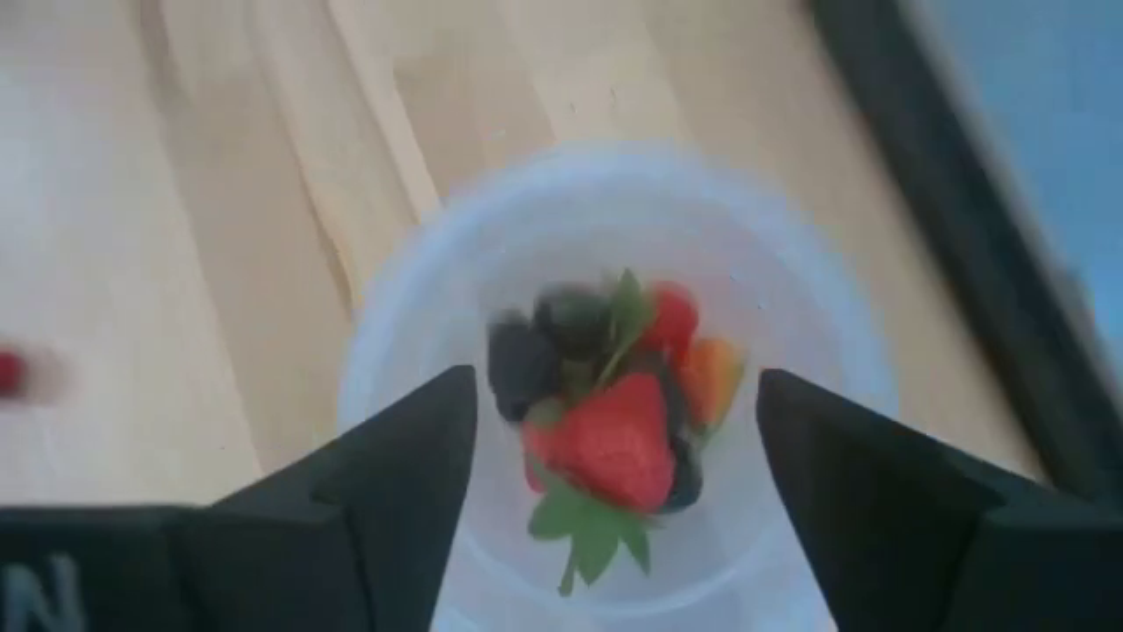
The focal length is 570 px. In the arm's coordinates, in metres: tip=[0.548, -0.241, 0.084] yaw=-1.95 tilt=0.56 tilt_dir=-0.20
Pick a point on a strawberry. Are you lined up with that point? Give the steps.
Strawberry: pixel (669, 343)
Where the gripper would land: (615, 411)
Error right in the picture ≈ 0.014 m
Error up in the picture ≈ 0.017 m
Picture right, in the arm's axes = (cos(yaw), sin(yaw)) = (cos(-1.95), sin(-1.95)) = (-0.370, -0.929)
Picture up, in the arm's axes = (-sin(yaw), cos(yaw)) = (0.929, -0.370)
Move = error right × picture right + error up × picture up = 0.014 × (-0.370, -0.929) + 0.017 × (0.929, -0.370) = (0.011, -0.019) m
New position = tip + move = (0.548, -0.241) + (0.011, -0.019) = (0.559, -0.260) m
Length of the move = √(0.011² + (-0.019)²) = 0.022 m
Lined up (within 0.02 m)? 0.022 ≥ 0.02, so no
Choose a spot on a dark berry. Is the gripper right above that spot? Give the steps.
Dark berry: pixel (571, 308)
Where the gripper would land: (615, 411)
Error right in the picture ≈ -0.010 m
Error up in the picture ≈ 0.025 m
Picture right, in the arm's axes = (cos(yaw), sin(yaw)) = (cos(-1.95), sin(-1.95)) = (-0.370, -0.929)
Picture up, in the arm's axes = (-sin(yaw), cos(yaw)) = (0.929, -0.370)
Move = error right × picture right + error up × picture up = -0.010 × (-0.370, -0.929) + 0.025 × (0.929, -0.370) = (0.027, 0.000) m
New position = tip + move = (0.548, -0.241) + (0.027, 0.000) = (0.575, -0.241) m
Length of the move = √(0.027² + 0.000²) = 0.027 m
Lined up (within 0.02 m)? 0.027 ≥ 0.02, so no
